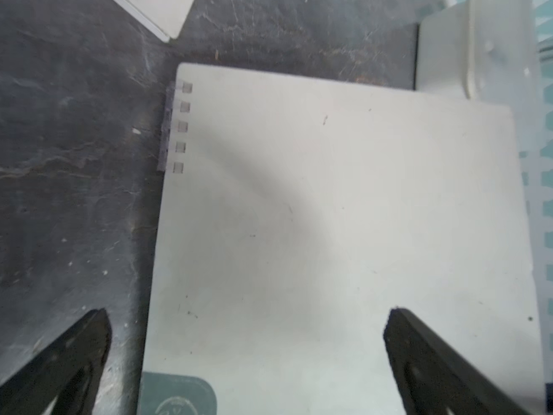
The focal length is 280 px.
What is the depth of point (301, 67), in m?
0.236
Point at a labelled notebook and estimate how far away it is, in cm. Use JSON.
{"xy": [344, 204], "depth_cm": 14.3}
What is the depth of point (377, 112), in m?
0.152
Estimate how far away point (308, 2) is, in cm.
24.8
